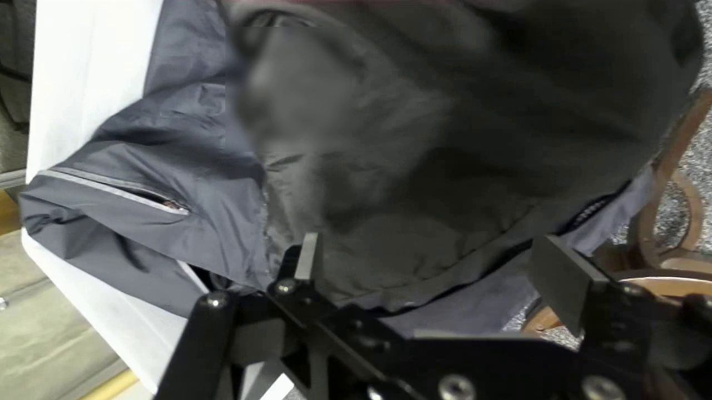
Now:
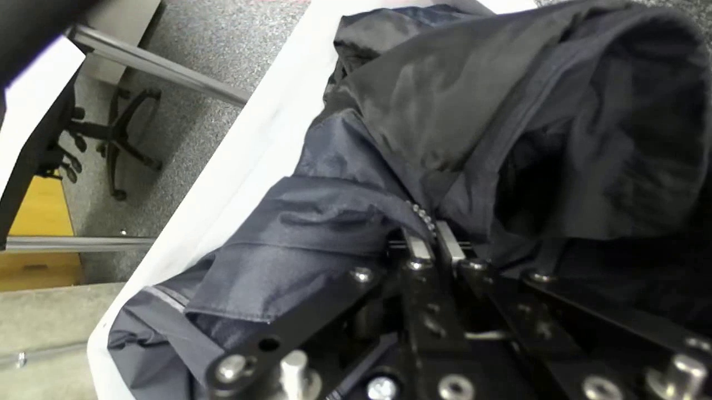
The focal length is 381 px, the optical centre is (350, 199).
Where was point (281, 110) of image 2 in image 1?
out of view
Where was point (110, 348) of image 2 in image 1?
[31, 234]
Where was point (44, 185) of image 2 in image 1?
out of view
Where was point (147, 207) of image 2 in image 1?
hidden
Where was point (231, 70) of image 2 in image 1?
out of view
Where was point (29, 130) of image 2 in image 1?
out of view
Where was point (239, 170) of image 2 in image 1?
[79, 25]
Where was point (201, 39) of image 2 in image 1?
out of view
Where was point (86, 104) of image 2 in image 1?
out of view
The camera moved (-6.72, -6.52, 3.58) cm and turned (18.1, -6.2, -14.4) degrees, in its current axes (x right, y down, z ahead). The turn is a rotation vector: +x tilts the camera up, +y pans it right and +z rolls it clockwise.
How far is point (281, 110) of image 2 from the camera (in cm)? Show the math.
In image 1: out of view, so can't triangulate
Estimated depth ~ 36.0 cm
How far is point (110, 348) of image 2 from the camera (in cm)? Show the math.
In image 1: (31, 234)
Lens distortion: small
With the camera's turn undone = (31, 234) rotated by (-18.1, 6.2, 14.4) degrees = (70, 278)
Shift in y = 278 - 348 = -70 px
Pixels from centre = 278 - 199 = 79 px
Depth = (focal length * move down - pixels from centre * move ahead) / shift = (381 * (-6.52) - 79 * 3.58) / (-70) = (-2484.12 - 282.82) / (-70) = -2766.94 / (-70) = 39.5 cm
